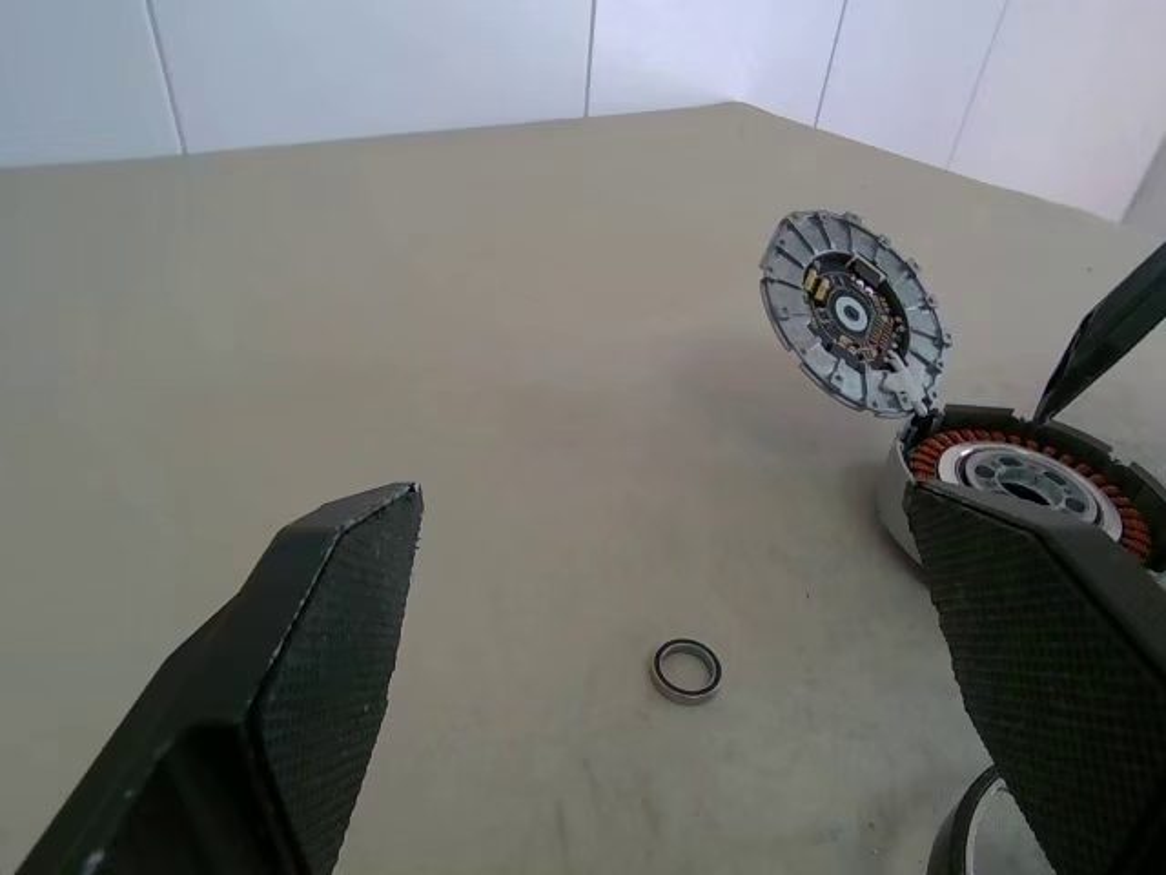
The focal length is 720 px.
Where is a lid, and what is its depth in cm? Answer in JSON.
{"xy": [848, 301], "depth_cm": 28.3}
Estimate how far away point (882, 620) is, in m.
0.224
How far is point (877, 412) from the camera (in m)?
0.260
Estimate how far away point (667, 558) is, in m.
0.240
